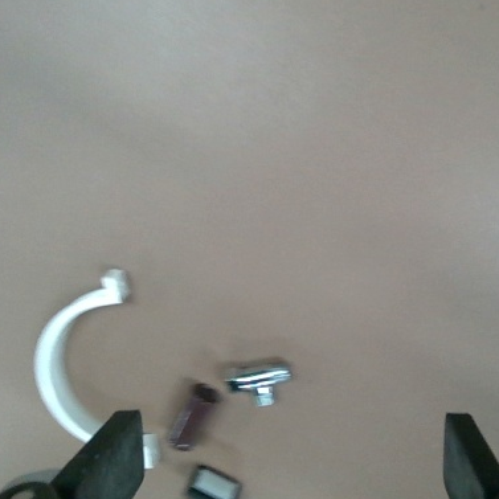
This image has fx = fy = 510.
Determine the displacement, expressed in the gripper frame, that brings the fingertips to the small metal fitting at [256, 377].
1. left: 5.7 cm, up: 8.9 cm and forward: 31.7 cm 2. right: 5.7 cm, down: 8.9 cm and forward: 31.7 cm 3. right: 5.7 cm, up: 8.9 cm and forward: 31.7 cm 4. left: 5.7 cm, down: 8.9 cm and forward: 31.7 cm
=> 4
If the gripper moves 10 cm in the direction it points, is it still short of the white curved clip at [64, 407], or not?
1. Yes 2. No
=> 1
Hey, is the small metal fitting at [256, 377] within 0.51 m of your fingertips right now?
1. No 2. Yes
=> 2
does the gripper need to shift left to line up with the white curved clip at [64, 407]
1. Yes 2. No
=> 1
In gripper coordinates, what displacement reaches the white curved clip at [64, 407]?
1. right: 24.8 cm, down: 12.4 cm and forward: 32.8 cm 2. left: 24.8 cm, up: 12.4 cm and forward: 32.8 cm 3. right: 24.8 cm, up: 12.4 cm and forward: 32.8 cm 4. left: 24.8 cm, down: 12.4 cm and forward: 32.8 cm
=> 4
